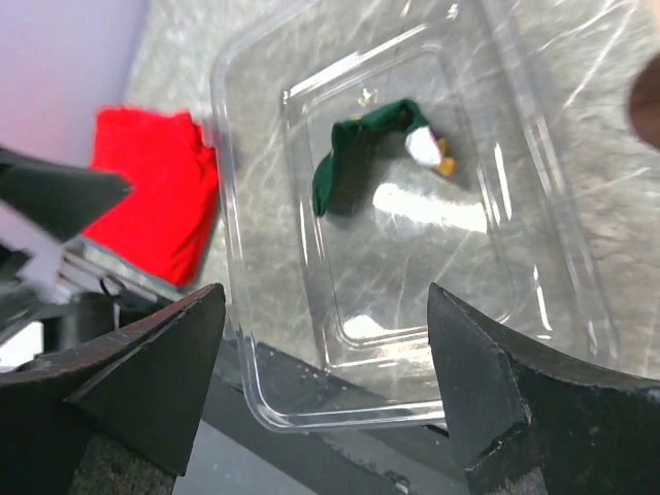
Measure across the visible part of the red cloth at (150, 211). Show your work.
True size ≈ 22.4 cm
Endpoints: (143, 270), (162, 115)
Size in pixels = √((162 - 143)² + (270 - 115)²) = 156 px
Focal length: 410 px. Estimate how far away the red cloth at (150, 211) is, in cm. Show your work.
Depth = focal length × true size / size in pixels = 410 × 22.4 / 156 = 58.9 cm
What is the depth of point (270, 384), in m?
0.478
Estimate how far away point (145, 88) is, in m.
0.685
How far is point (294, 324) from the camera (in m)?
0.475
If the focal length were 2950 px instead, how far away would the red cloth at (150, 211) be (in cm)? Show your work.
Depth = focal length × true size / size in pixels = 2950 × 22.4 / 156 = 423.6 cm
